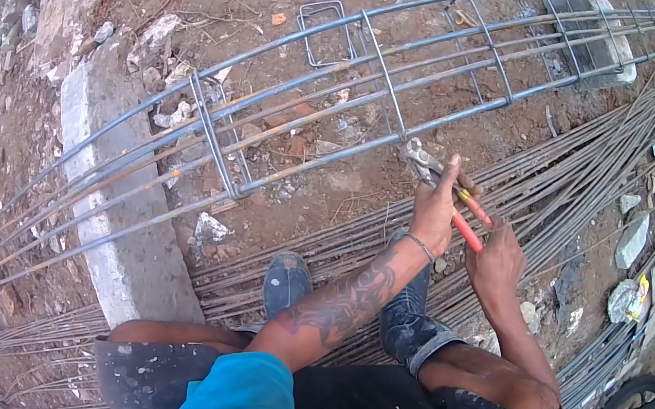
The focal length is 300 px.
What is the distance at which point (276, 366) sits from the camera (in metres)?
0.267

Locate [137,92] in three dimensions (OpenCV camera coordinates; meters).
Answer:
(-0.422, -0.243, 0.533)

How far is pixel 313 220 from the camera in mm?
616

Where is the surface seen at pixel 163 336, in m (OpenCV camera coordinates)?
(-0.166, 0.140, 0.254)

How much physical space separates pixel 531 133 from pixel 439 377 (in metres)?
0.595

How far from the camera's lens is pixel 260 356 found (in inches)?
10.81

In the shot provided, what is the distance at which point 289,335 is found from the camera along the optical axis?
306 mm

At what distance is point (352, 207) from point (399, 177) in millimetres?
115

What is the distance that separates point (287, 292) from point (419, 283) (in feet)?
0.818

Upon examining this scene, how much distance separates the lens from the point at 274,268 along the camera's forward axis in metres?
0.556

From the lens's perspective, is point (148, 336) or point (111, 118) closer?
point (148, 336)

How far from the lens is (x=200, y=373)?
24.6 cm

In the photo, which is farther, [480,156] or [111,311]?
[480,156]

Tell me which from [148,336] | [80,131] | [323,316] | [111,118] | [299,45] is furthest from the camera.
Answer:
[299,45]

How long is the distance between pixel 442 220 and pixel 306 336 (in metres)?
0.201

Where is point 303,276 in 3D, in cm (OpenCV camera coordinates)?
(-4.4, 13.4, 54.7)

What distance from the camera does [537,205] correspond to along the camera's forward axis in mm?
616

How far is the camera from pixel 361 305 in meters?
0.329

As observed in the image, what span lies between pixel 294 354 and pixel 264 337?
0.039m

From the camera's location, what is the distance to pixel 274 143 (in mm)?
595

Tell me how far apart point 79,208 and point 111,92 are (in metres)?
0.236

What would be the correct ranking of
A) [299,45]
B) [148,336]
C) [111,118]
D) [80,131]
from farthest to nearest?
[299,45] → [111,118] → [80,131] → [148,336]

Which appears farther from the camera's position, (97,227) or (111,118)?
(111,118)
